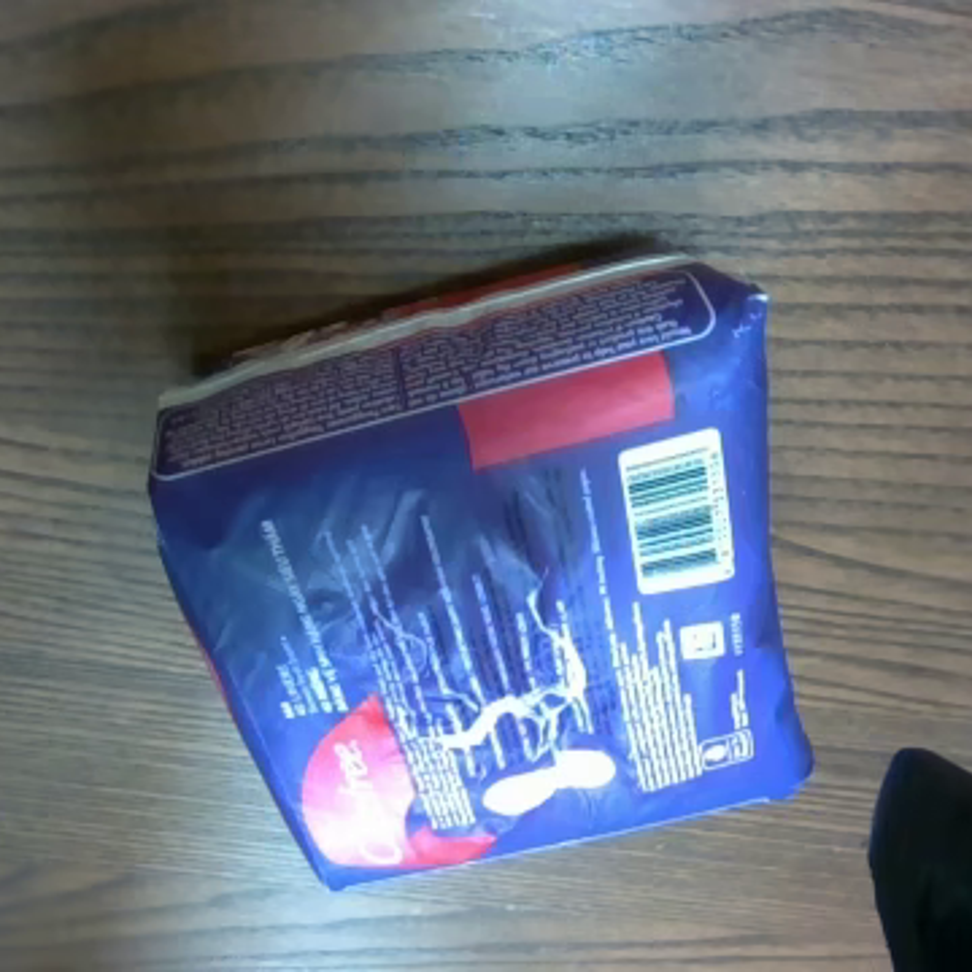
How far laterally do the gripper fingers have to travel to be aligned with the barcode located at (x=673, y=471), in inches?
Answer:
right: 2.0
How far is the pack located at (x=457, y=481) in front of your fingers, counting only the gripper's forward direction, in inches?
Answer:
2.9
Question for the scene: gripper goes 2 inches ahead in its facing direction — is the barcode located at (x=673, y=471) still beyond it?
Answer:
Yes.
